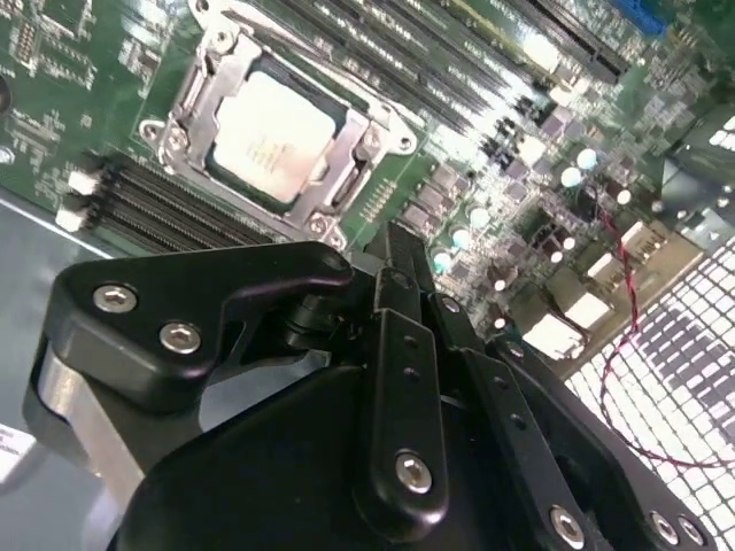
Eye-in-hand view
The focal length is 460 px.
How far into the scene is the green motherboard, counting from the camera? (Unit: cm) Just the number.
18.9
